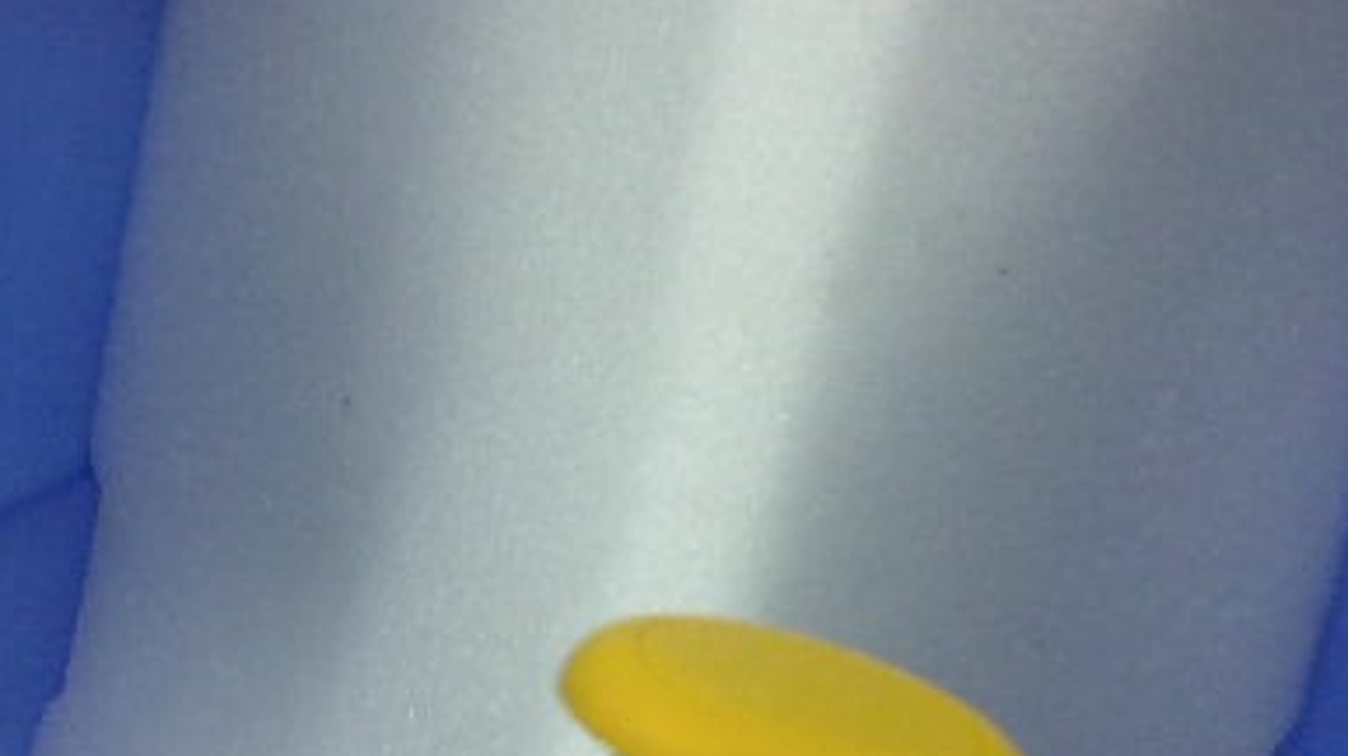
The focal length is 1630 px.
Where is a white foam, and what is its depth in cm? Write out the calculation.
Position in the image: (793, 141)
Opposite edges: (111, 368), (1324, 585)
Size in pixels = sqrt((1324 - 111)^2 + (585 - 368)^2) = 1232 px
True size ≈ 17.2 cm
Depth = focal length * true size / size in pixels = 1630 * 17.2 / 1232 = 22.8 cm
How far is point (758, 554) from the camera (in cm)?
22.9
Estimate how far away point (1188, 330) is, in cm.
22.2
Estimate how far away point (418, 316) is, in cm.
22.6
